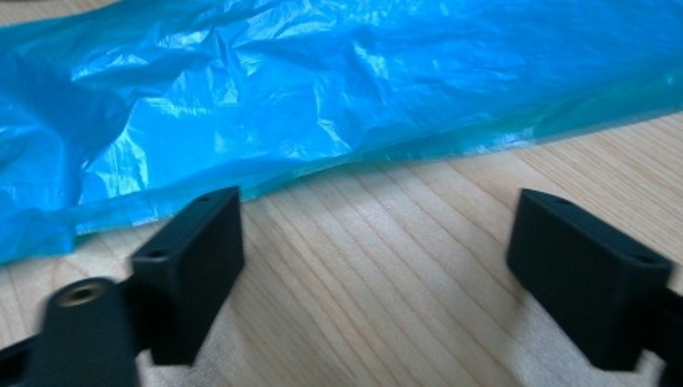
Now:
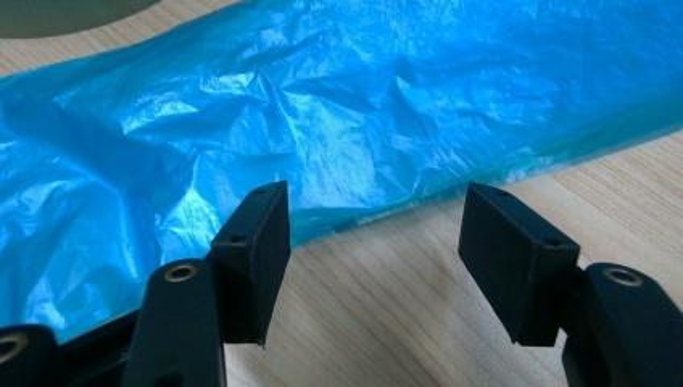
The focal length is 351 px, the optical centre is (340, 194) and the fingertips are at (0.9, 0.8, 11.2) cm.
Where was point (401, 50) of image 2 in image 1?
[364, 20]
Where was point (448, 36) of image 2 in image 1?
[414, 9]
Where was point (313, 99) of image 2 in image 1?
[265, 58]
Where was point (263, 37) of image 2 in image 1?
[225, 2]
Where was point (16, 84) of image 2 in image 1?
out of view
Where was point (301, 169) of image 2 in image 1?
[242, 123]
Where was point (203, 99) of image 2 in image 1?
[155, 53]
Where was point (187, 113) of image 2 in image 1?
[137, 65]
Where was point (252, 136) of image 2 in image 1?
[196, 88]
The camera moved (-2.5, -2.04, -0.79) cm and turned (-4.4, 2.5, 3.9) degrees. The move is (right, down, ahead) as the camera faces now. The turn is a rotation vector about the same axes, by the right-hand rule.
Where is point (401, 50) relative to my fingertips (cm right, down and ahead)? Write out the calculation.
Match in image 1: (364, 20)
Lens distortion: small
With the camera's turn undone = (364, 20) rotated by (4.4, -2.5, -3.9) degrees = (336, -15)
Parallax in x = 336 - 401 = -65 px
Pixels from centre = 336 - 340 = -4 px
Depth = (focal length * move right - pixels from centre * move ahead) / parallax = (351 * (-2.5) - (-4) * (-0.79)) / (-65) = (-877.5 - 3.16) / (-65) = -880.66 / (-65) = 13.5 cm
Right of the camera = (x - centre x) * depth / focal length = (401 - 340) * 13.5 / 351 = 2.3 cm
Down from the camera = (y - centre y) * depth / focal length = (50 - 194) * 13.5 / 351 = -5.5 cm
From the fingertips = (right, down, depth) - fingertips = (2.3, -5.5, 13.5) - (0.9, 0.8, 11.2) = (1.4, -6.3, 2.3) cm
Between the fingers? no
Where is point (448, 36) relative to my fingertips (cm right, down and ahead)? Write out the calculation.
Match in image 1: (414, 9)
Lens distortion: small
With the camera's turn undone = (414, 9) rotated by (4.4, -2.5, -3.9) degrees = (387, -30)
Parallax in y = -30 - 36 = -66 px
Pixels from centre = -30 - 194 = -224 px
Depth = (focal length * move down - pixels from centre * move ahead) / parallax = (351 * (-2.04) - (-224) * (-0.79)) / (-66) = (-716.04 - 176.96) / (-66) = -893 / (-66) = 13.5 cm
Right of the camera = (x - centre x) * depth / focal length = (448 - 340) * 13.5 / 351 = 4.2 cm
Down from the camera = (y - centre y) * depth / focal length = (36 - 194) * 13.5 / 351 = -6.1 cm
From the fingertips = (right, down, depth) - fingertips = (4.2, -6.1, 13.5) - (0.9, 0.8, 11.2) = (3.3, -6.9, 2.3) cm
Between the fingers? no
